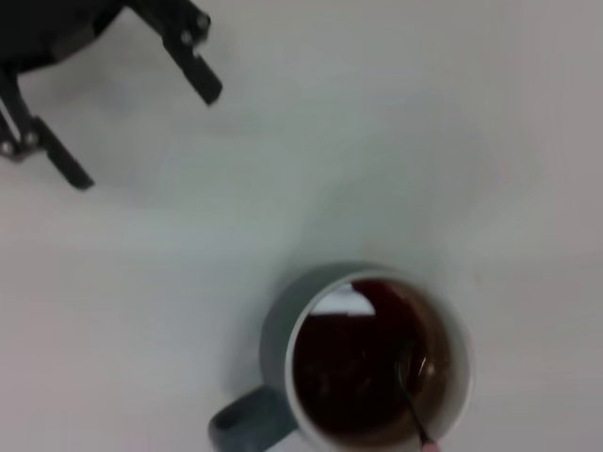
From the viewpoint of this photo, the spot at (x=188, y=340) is 30.4 cm away.
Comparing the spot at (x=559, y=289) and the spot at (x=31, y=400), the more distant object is the spot at (x=559, y=289).
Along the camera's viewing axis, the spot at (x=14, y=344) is 29.3 cm out.
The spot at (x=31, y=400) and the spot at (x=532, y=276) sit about 28.0 cm from each other.
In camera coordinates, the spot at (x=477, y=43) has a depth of 34.7 cm.
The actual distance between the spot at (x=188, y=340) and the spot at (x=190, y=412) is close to 3.7 cm.
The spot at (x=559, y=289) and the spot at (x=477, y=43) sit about 15.4 cm from each other.
